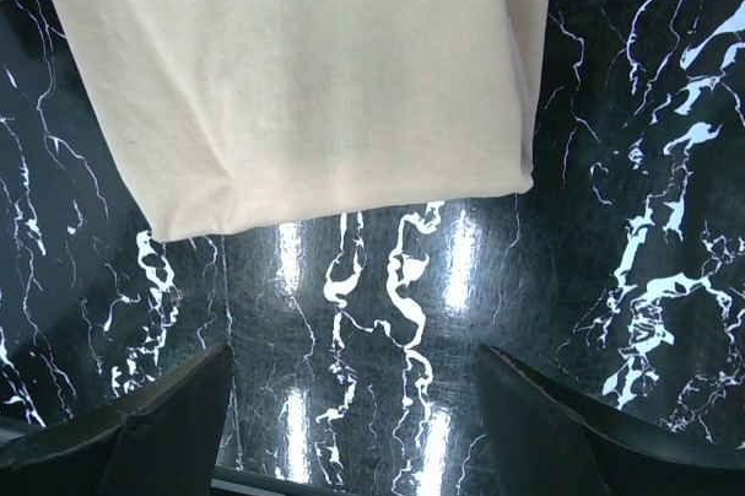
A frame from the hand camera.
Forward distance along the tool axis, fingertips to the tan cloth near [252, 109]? Roughly 130 millimetres
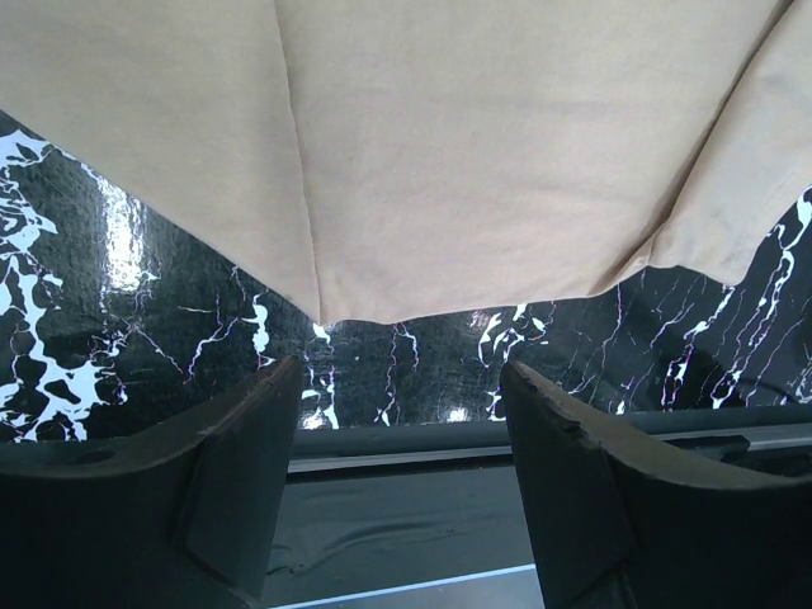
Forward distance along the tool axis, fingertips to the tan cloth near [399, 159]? Roughly 134 millimetres
